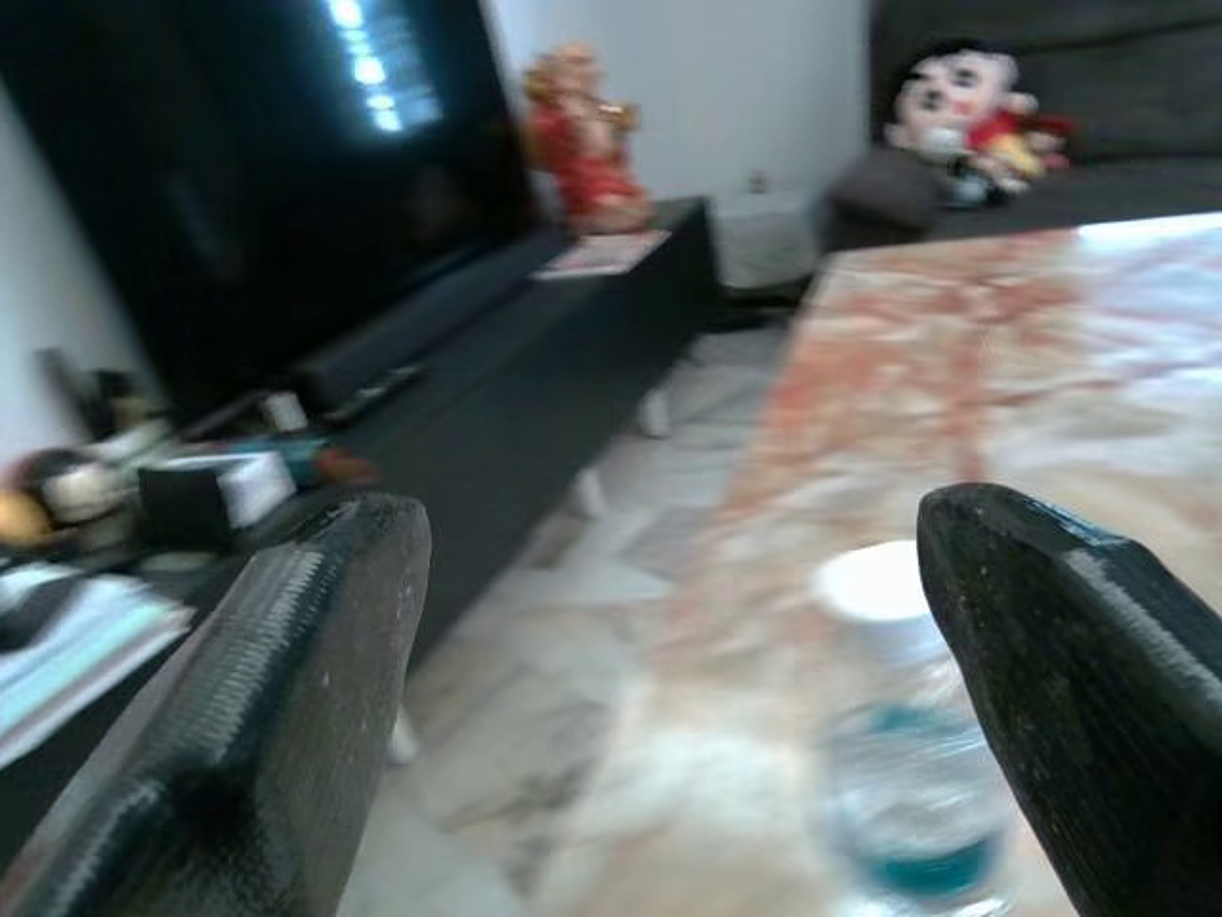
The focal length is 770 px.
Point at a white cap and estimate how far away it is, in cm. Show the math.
Location: (867, 587)
Edge pixels: (858, 551), (893, 664)
Size in pixels = sqrt((893 - 858)^2 + (664 - 551)^2) = 118 px
Real size ≈ 3.0 cm
Depth = focal length * real size / size in pixels = 770 * 3.0 / 118 = 19.6 cm
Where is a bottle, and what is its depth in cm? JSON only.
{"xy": [919, 810], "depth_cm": 20.5}
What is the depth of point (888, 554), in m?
0.20
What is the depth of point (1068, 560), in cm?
7.3
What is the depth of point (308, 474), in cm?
96.2
